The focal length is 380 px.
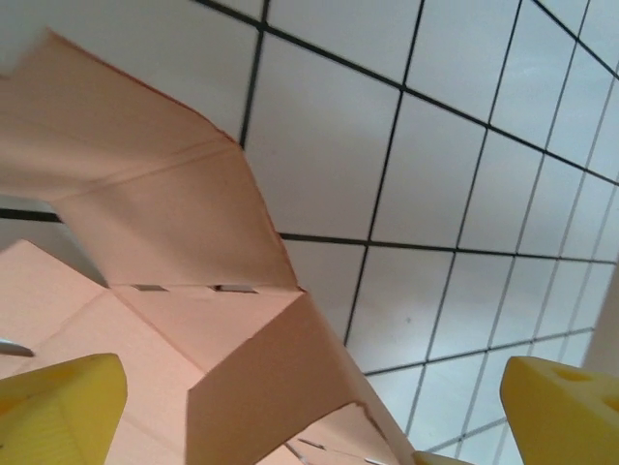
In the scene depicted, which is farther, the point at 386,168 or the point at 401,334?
the point at 401,334

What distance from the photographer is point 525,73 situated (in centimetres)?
30.7

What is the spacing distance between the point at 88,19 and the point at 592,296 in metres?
0.628

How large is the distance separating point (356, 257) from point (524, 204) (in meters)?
0.206

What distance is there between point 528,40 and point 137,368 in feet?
1.167

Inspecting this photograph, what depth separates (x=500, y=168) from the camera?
31.9 cm

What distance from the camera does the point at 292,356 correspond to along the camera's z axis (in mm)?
98

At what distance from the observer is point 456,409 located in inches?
14.95

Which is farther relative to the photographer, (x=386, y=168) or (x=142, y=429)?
(x=386, y=168)

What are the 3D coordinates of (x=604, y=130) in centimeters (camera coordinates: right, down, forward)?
(32.4, -11.4, 41.3)

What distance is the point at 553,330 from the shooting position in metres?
0.472

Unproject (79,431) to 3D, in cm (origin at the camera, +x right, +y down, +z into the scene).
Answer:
(-4.7, 4.0, 7.8)

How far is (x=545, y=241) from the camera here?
401 millimetres

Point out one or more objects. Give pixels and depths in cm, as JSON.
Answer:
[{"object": "box", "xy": [165, 223], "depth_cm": 12.0}]

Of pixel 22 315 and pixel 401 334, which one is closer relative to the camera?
pixel 22 315

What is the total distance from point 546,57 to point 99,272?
36.9 cm

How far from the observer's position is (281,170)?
0.205 meters

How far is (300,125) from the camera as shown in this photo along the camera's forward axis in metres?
0.204
